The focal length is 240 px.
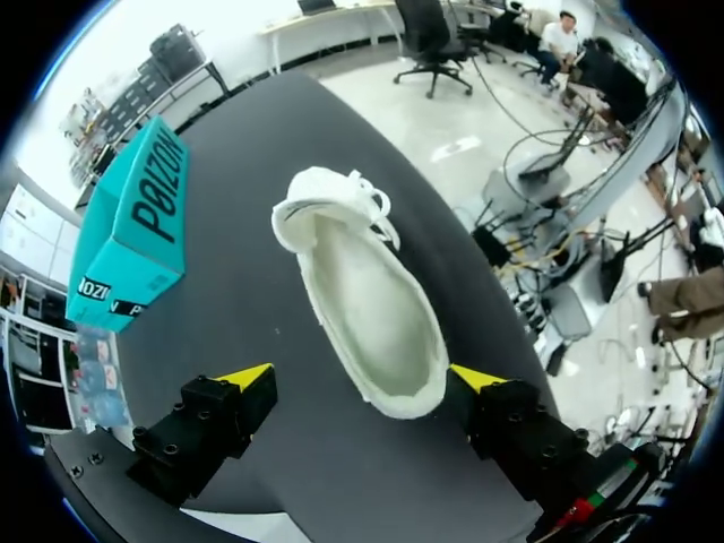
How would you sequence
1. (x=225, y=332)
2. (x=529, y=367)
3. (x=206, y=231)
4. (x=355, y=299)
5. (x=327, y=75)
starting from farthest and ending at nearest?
(x=327, y=75)
(x=206, y=231)
(x=225, y=332)
(x=529, y=367)
(x=355, y=299)

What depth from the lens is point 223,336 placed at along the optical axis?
27.6 centimetres

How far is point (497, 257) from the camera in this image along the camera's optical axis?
89.1 centimetres

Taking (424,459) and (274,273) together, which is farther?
(274,273)

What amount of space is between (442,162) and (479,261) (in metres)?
1.23

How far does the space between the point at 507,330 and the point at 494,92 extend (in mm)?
2386

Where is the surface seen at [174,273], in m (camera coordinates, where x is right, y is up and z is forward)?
(-0.301, 0.007, 0.297)

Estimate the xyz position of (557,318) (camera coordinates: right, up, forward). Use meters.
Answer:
(0.805, -0.169, 0.739)

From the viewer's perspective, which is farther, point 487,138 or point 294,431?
point 487,138

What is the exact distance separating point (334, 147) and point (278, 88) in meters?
0.37

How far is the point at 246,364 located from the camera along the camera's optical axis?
0.855 ft

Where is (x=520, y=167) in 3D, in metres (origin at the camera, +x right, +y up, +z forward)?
(0.669, 0.464, 0.771)

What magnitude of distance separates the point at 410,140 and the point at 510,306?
1.42 m

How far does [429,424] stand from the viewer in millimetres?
217

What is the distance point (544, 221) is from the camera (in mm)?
783

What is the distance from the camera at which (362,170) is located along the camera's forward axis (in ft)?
1.07

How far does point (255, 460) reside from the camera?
0.22 meters

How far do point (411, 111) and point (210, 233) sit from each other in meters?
1.69

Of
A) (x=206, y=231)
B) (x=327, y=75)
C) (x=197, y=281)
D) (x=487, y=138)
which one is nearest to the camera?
(x=197, y=281)

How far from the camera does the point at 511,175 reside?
762 mm

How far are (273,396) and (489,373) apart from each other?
228mm

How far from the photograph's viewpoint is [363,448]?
0.22 m

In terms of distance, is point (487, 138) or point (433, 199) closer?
point (433, 199)
